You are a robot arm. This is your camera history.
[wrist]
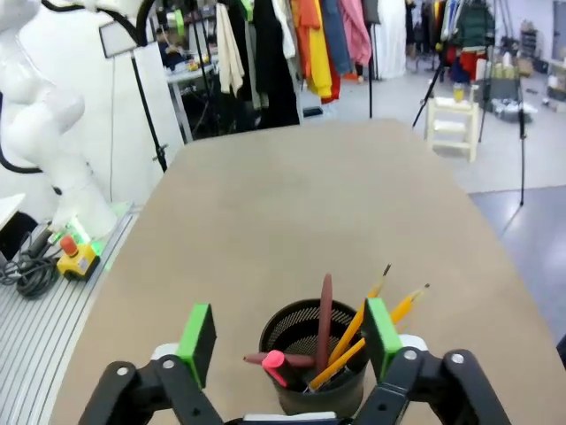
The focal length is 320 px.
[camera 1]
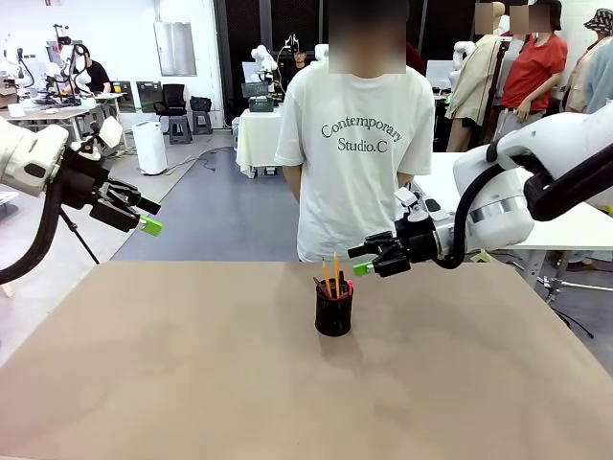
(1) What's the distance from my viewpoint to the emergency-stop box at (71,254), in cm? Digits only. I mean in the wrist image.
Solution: 62.8
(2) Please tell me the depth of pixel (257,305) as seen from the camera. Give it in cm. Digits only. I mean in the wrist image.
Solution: 37.9
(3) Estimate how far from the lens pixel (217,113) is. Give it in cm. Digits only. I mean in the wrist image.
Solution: 321.9
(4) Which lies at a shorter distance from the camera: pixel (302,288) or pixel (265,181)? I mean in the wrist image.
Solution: pixel (302,288)
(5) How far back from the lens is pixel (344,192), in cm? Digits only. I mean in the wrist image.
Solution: 54.4
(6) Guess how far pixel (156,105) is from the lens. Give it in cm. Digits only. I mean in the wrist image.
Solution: 199.7
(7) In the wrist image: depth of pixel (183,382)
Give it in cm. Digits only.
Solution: 8.8
